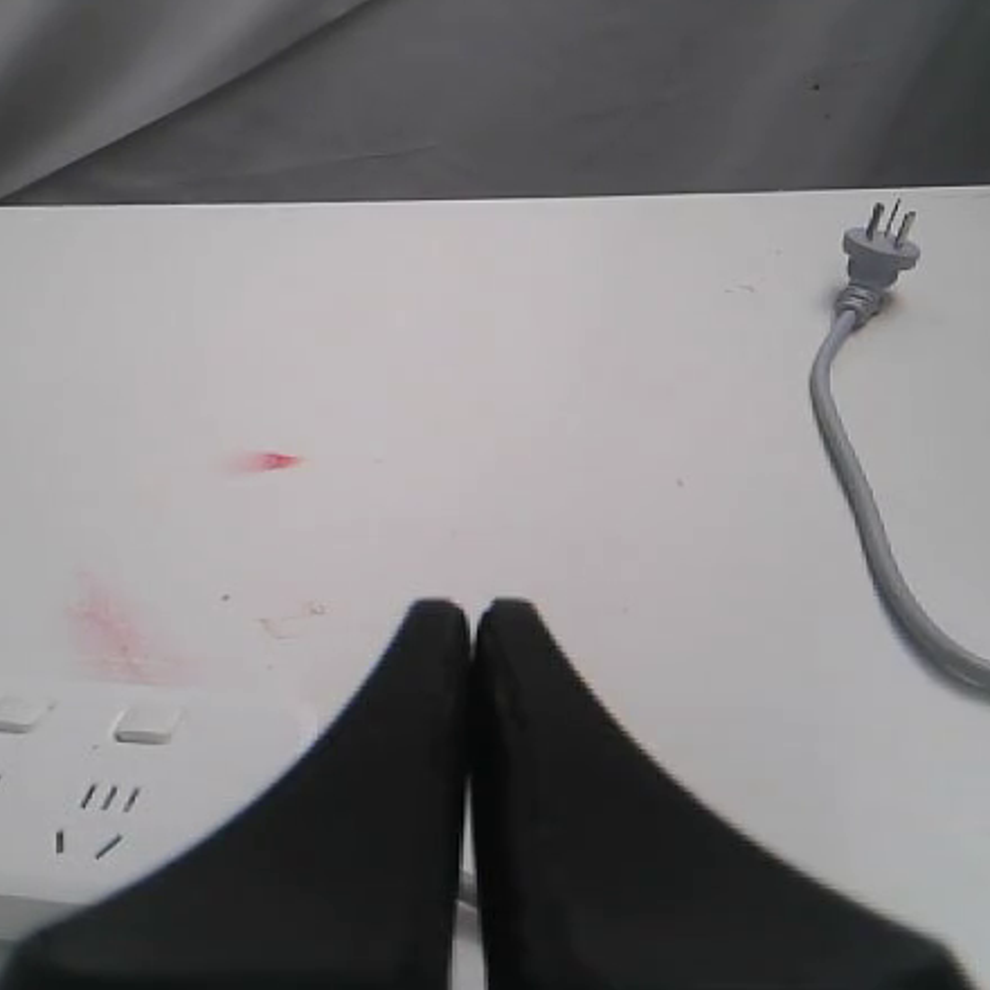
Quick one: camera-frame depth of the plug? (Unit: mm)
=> 507 mm
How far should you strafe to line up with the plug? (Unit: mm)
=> Right by 196 mm
